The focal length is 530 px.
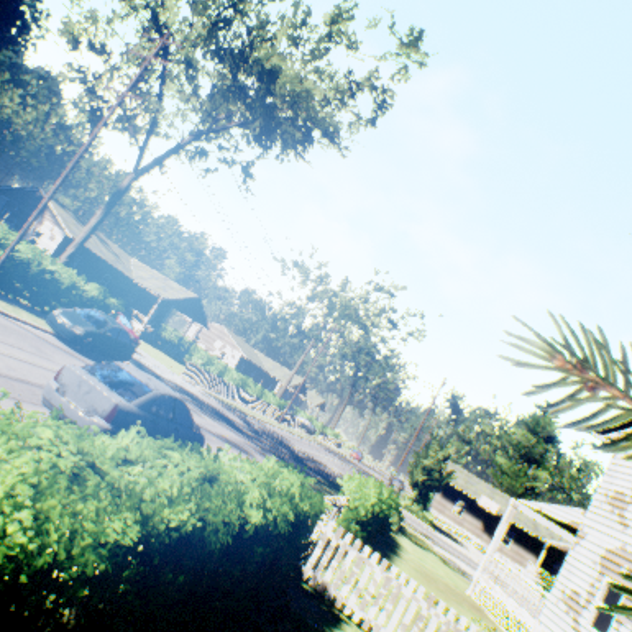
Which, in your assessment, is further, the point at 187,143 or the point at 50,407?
the point at 187,143

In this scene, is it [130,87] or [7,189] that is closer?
[130,87]

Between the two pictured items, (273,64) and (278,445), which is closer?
(273,64)

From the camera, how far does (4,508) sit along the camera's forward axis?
2599 mm

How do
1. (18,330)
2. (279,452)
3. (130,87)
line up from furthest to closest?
(279,452) > (130,87) > (18,330)

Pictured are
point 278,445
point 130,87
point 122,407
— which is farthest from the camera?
point 278,445

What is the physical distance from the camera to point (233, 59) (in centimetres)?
2457

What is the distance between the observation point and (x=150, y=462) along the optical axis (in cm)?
471

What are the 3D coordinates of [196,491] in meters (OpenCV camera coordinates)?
(-1.13, 1.59, 4.93)

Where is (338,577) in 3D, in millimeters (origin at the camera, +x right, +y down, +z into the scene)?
(357, 5003, 10999)

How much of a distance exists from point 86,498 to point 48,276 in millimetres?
22298

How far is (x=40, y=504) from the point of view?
278cm

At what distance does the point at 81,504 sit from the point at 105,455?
0.95 metres

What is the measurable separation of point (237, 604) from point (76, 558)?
4.65 m

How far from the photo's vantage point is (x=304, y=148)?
2876 centimetres

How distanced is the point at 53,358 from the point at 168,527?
13.4 metres

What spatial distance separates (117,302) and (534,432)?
61532mm

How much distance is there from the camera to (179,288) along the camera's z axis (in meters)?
54.3

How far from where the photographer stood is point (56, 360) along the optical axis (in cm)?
1583

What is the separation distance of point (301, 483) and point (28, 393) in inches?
239

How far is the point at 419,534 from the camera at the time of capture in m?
35.9

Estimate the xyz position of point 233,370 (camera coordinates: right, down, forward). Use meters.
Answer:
(-10.14, 6.31, 63.56)

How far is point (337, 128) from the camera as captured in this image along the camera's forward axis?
101 feet
